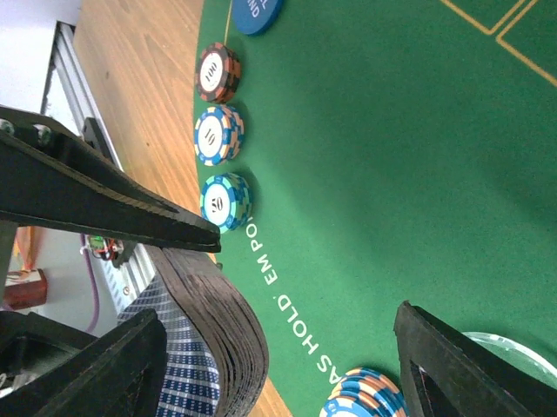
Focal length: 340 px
How far into the scene is point (x=319, y=175), counting from the camera? -> 19.2 centimetres
How much more distant from the viewpoint is point (x=337, y=138) than point (x=212, y=293)? -> 10.5 centimetres
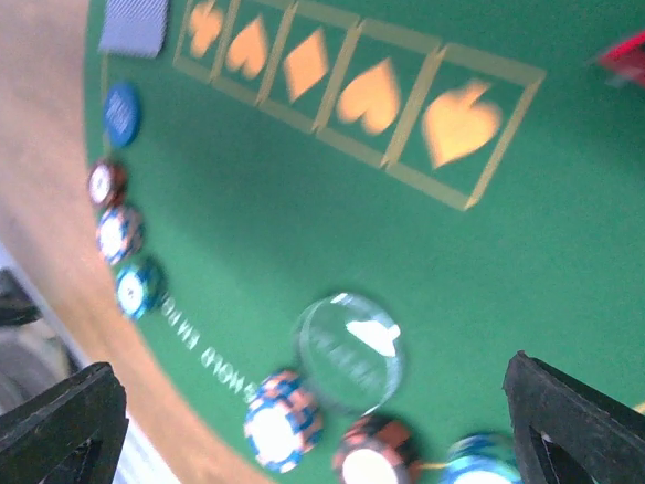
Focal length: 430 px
How far into the scene is point (x=69, y=21), counting from the camera? -> 37.8 centimetres
How much more distant from the viewpoint is point (x=281, y=159) than point (x=590, y=239)? -> 8.3 centimetres
